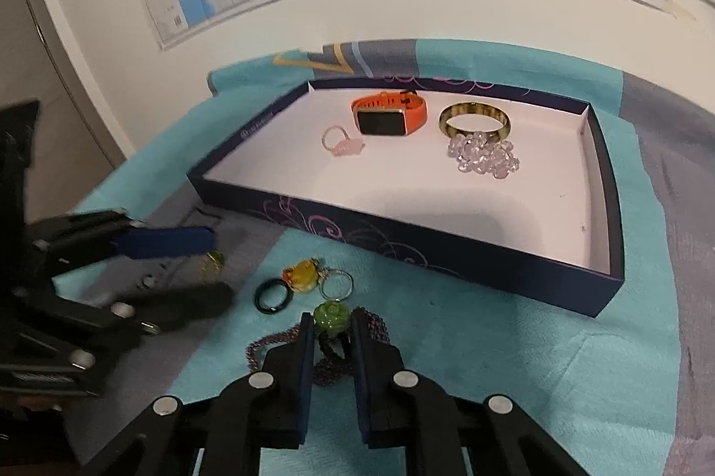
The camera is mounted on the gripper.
Q1. Scanning the photo from top to bottom, which of the green bead @ (332, 316) or the orange watch would you reach first?
A1. the orange watch

Q2. Sorting the orange watch and the green bead @ (332, 316) by pixel row counted from the top, smallest first, which ends up first in the list: the orange watch or the green bead @ (332, 316)?
A2. the orange watch

Q3. Imagine walking toward the camera from a point far beyond both objects along its line of sight. Which would you reach second, the green bead @ (332, 316) or the orange watch?
A3. the green bead

Q4. Suppose you list the objects from nearest to farthest relative to the camera. Is the orange watch listed later than the green bead @ (332, 316)?
A4. yes

